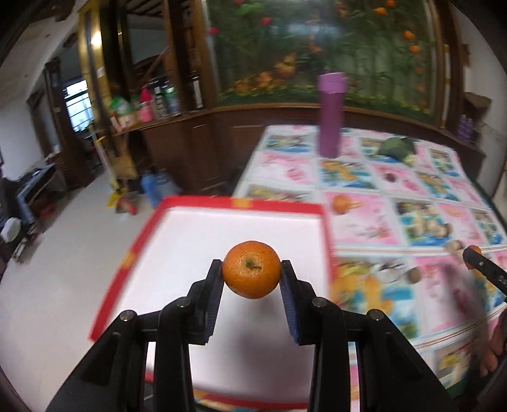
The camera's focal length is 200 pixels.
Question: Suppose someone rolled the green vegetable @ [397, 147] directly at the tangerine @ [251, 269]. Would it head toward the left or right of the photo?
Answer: Left

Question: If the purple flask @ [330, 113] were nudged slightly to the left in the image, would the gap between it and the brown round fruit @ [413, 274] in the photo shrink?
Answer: No

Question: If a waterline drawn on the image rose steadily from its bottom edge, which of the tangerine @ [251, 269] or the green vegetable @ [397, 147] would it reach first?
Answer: The tangerine

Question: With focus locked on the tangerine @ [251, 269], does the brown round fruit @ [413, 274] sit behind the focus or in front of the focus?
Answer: Behind the focus

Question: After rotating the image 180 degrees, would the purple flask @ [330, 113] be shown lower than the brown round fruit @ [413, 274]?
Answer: Yes

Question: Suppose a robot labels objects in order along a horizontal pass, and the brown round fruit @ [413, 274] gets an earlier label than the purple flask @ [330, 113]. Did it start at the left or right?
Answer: Right

